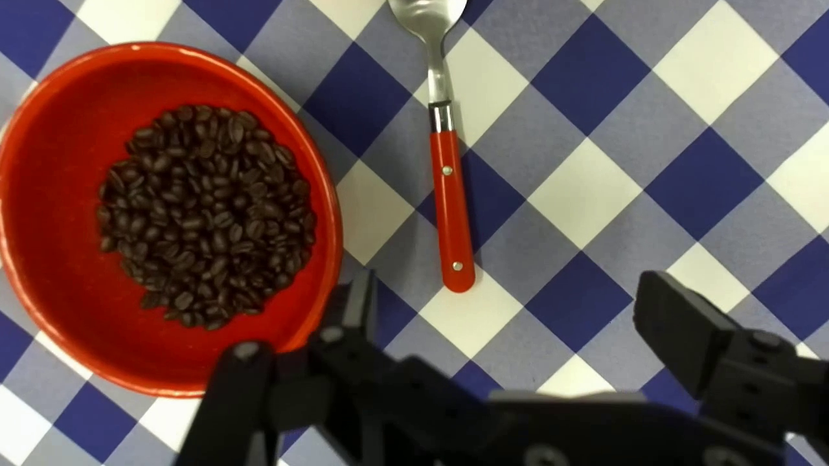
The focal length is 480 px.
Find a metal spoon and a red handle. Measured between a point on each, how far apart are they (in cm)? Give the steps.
Metal spoon: pixel (436, 21), depth ≈ 23.1 cm
Red handle: pixel (450, 199), depth ≈ 24.2 cm
Offset across the image ≈ 8.6 cm
Depth offset = 24.2 - 23.1 = 1.1 cm
Straight-line distance = √(offset across the image² + depth offset²) = √(8.6² + 1.1²) = 8.7 cm
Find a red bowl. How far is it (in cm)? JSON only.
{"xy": [105, 94], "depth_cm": 22.3}
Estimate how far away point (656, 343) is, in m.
0.147
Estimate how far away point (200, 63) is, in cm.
19.6
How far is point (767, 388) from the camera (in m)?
0.093
